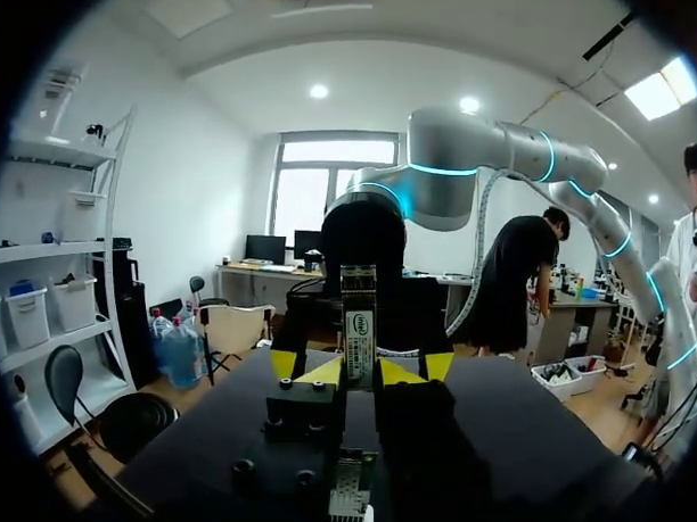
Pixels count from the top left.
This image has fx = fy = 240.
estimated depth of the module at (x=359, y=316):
0.1 m
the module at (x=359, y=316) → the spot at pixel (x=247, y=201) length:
3.4 m
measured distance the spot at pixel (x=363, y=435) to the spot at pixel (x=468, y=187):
0.4 m
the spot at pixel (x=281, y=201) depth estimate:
3.2 m
